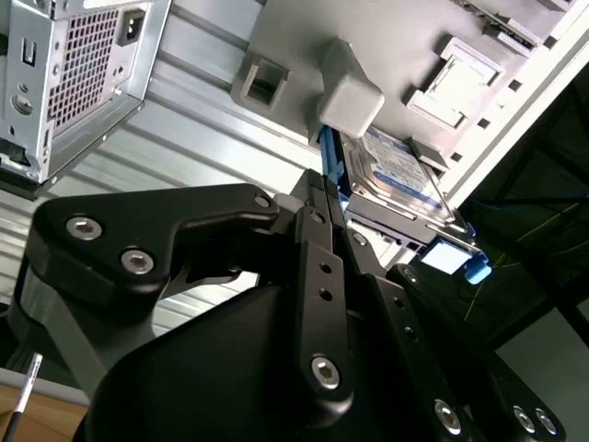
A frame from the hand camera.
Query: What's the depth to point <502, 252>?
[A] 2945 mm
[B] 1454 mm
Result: B
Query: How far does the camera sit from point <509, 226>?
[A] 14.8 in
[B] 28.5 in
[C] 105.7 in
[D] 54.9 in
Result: D
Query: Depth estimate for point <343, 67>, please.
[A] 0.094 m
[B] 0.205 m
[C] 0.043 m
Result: B
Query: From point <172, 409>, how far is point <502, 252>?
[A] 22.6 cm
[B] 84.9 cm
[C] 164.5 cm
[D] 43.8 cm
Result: C
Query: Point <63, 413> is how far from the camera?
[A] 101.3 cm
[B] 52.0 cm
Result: A
